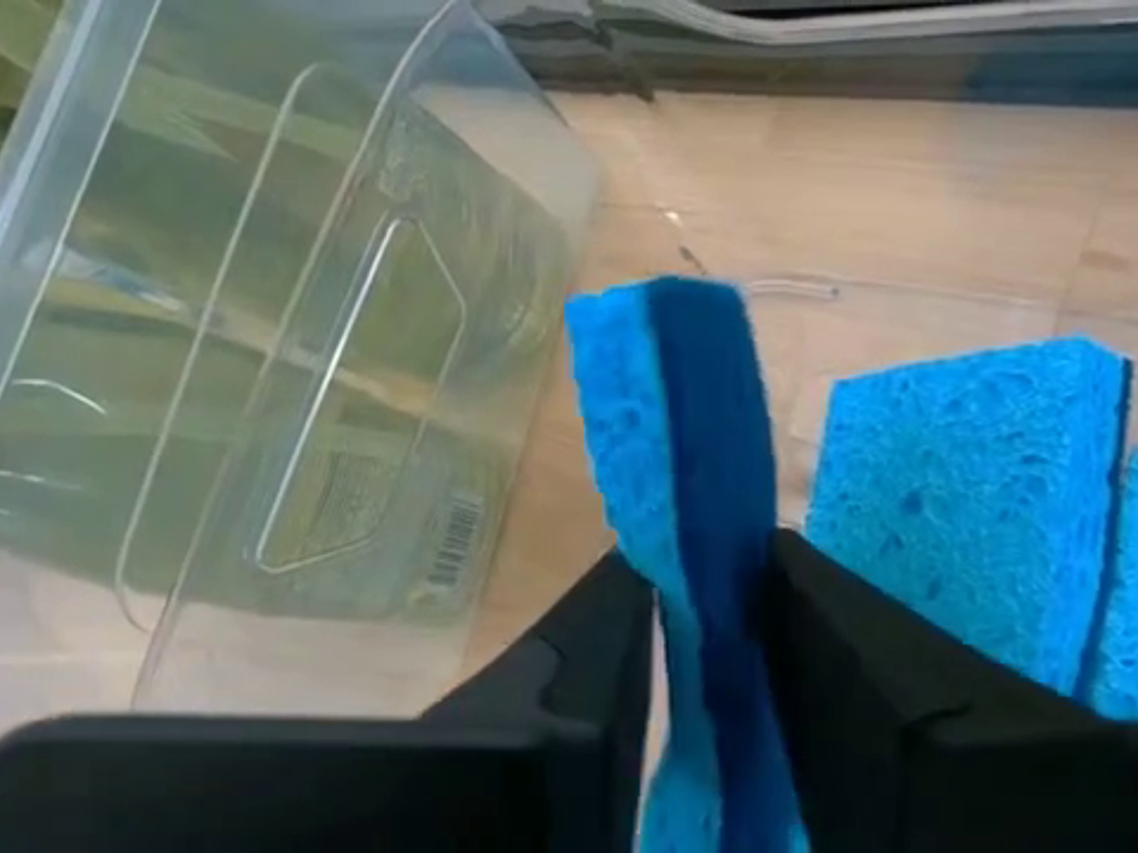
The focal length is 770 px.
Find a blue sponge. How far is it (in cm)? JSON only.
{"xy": [970, 441], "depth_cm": 13.5}
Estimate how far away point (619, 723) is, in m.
0.063
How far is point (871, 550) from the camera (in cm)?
14.0
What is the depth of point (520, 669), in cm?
6.6
